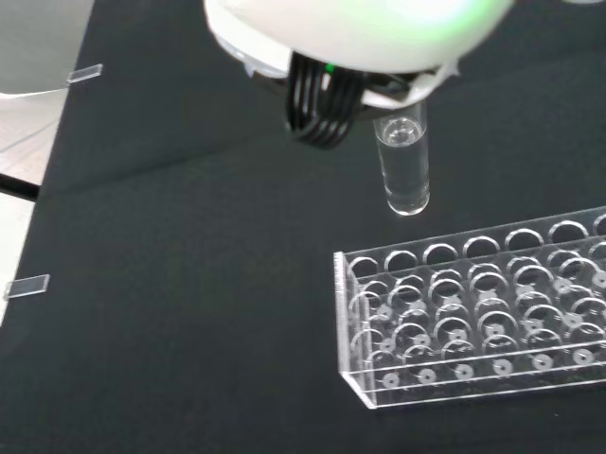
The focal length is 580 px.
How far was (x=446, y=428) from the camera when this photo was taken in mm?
365

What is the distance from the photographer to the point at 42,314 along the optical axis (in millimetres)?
519

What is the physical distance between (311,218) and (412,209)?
0.09 meters

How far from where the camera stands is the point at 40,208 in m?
0.59

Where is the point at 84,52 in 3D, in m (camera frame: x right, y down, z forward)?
(-0.276, -0.220, 0.729)

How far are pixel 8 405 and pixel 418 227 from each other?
1.190 feet

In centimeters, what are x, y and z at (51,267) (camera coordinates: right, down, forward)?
(-23.8, 3.7, 54.6)

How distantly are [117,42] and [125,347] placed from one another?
41.7 cm

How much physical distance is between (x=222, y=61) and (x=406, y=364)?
1.310 ft

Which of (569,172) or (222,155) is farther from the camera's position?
(222,155)

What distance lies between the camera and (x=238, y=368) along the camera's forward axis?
0.43m

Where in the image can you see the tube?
(404, 167)

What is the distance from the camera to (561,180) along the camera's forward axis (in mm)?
431

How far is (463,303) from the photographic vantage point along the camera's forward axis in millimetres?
399

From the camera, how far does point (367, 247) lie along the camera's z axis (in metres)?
0.45

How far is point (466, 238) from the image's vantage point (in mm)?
425

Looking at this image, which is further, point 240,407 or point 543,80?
point 543,80

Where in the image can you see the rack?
(478,315)
